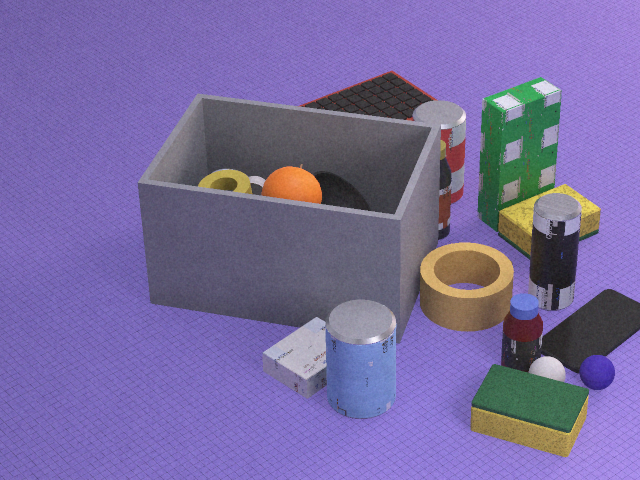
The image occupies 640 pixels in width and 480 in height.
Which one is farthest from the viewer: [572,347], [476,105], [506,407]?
[476,105]

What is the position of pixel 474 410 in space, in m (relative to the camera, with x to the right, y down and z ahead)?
(0.161, 0.177, 1.664)

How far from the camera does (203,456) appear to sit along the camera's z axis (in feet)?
5.454

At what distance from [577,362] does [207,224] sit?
0.436m

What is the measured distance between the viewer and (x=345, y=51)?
7.729 feet

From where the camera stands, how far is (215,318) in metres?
1.849

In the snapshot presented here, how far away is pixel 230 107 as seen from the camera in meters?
1.919

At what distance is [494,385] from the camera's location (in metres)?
1.681

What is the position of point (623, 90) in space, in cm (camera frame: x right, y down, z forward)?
(42.6, -21.0, 224.6)

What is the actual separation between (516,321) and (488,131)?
0.298 m

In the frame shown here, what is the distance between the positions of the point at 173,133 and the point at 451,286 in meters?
0.372

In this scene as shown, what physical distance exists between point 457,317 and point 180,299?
12.67 inches

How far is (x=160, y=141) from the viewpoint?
216.5 centimetres

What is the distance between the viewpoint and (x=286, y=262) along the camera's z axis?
1.782 meters

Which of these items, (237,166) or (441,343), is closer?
(441,343)

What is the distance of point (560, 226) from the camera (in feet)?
5.811

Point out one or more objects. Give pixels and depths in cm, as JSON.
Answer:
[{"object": "sponge", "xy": [529, 410], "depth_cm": 164.8}, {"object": "bottle", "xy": [522, 333], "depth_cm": 171.0}]

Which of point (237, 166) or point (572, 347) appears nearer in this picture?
point (572, 347)
